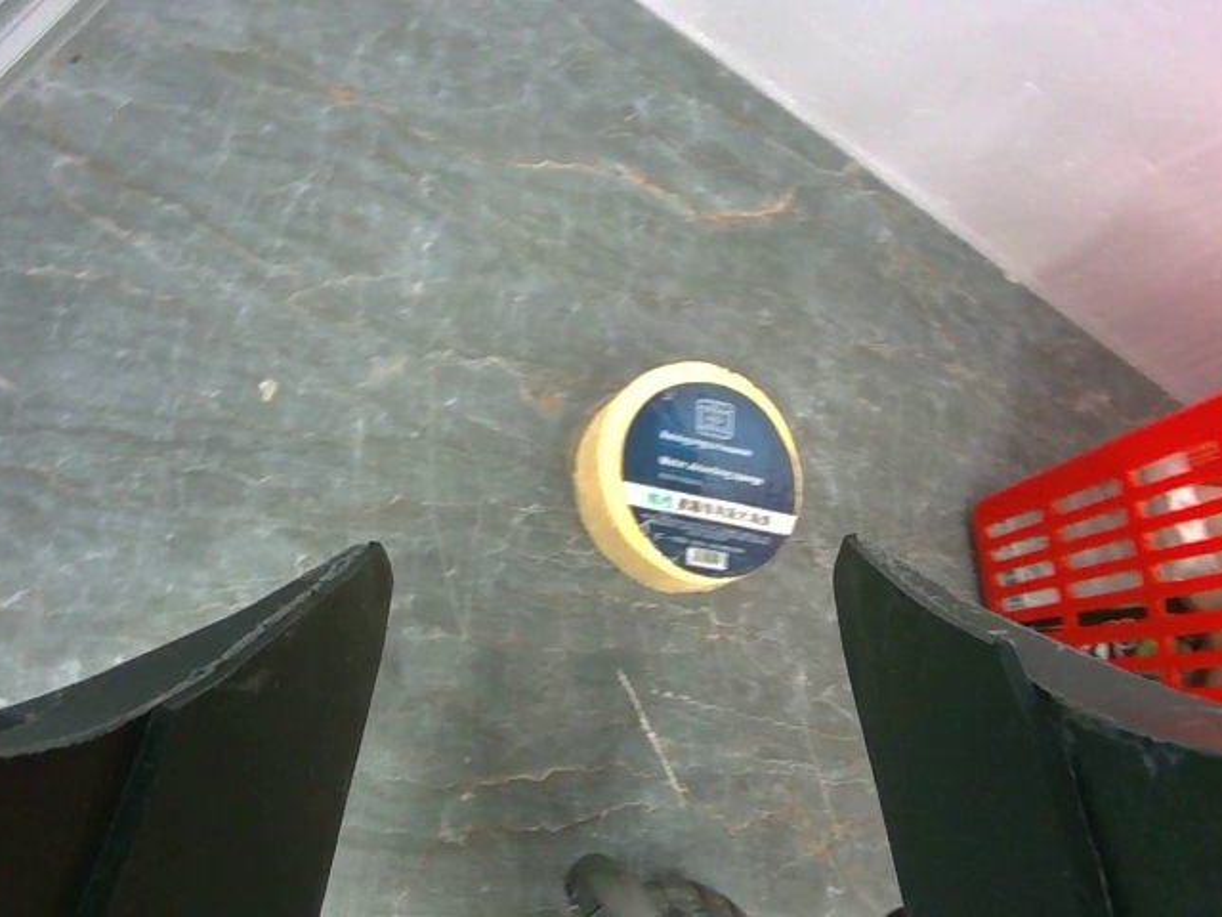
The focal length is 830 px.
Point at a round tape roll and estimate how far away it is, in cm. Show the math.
Position in the image: (684, 453)
Endpoints: (586, 528), (786, 428)
Size in the image = √((786 - 586)² + (528 - 428)²) = 224 px
Actual size ≈ 11.1 cm
Distance = focal length · actual size / size in the image = 830 · 11.1 / 224 = 41.1 cm
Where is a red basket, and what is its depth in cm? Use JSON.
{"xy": [1167, 554], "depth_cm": 36.7}
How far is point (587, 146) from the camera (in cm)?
45.8
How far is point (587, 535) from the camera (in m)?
0.397
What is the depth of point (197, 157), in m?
0.369
